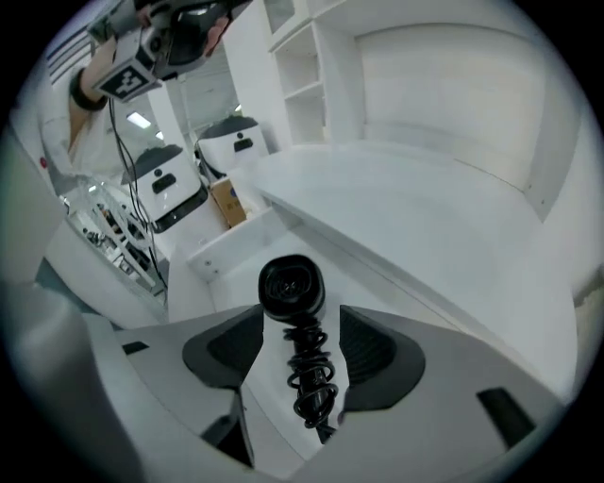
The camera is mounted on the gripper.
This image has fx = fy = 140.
Q1. how about the drawer seen at 218,248, is it farther than 40cm from the camera
Format: JSON
A1. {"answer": false}

Q2. Of the surface at 424,259 and the surface at 337,250, which one is farther from the camera? Format: JSON
A2. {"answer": "surface at 337,250"}

Q3. please estimate depth for the surface at 325,139
Report lengths in centimetres. Roughly is fine. Format: JSON
A3. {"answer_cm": 74}

Q4. i need the depth for the surface at 374,268
Report lengths in centimetres. Roughly is fine. Format: JSON
A4. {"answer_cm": 24}

Q5. What is the depth value of the surface at 272,231? Report lengths in centimetres. Roughly is fine. Format: JSON
A5. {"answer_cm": 34}

Q6. Is it more than 120cm from the camera to the surface at 202,224? Format: JSON
A6. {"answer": false}

